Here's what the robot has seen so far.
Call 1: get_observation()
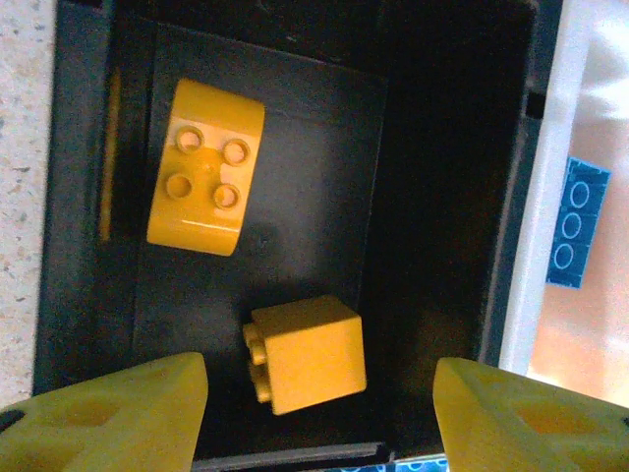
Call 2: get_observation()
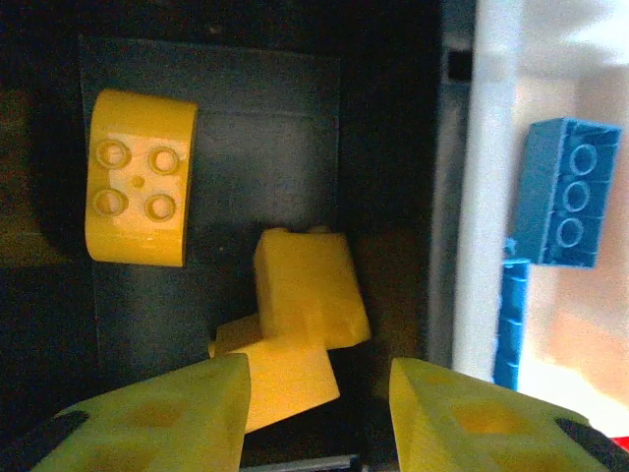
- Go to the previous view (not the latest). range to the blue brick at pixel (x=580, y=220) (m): 0.193
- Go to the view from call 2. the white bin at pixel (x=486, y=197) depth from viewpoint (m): 0.094
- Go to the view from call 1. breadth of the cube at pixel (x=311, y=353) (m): 0.047
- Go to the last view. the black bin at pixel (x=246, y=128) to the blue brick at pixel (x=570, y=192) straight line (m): 0.145
